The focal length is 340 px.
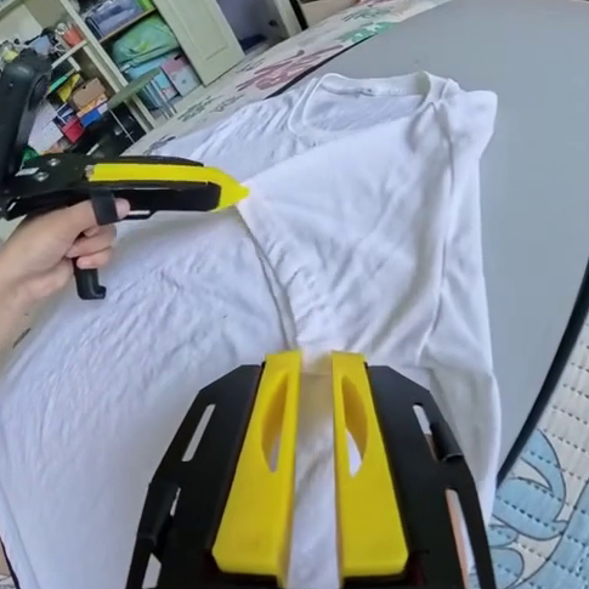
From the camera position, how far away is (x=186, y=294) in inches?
15.93

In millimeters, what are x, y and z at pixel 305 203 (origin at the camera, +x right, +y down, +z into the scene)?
(12, -109, 406)

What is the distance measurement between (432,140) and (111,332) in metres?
0.49

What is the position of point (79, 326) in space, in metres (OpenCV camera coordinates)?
(-0.343, 0.037, 0.487)

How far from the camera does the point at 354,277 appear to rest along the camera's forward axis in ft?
1.03

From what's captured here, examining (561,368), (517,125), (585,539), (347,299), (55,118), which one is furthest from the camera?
(55,118)

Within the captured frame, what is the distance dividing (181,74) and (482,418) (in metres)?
4.02

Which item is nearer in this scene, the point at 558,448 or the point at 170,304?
the point at 558,448

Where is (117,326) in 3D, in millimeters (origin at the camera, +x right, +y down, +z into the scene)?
(-243, 35, 434)

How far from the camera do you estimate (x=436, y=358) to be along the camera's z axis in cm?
24.0

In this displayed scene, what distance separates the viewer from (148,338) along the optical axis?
0.39 m

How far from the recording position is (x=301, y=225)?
1.263ft

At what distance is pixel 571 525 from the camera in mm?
149

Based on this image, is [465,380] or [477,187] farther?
[477,187]

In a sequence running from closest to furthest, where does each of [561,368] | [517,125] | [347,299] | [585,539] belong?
[585,539]
[561,368]
[347,299]
[517,125]

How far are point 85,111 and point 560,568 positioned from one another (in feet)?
12.73

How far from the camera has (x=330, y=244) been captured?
1.154ft

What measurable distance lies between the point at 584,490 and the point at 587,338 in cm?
12.3

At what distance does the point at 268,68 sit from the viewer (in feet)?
3.41

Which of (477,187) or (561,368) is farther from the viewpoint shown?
(477,187)

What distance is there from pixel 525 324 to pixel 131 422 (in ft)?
1.26

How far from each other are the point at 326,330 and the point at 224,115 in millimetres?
767

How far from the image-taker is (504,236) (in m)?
0.29
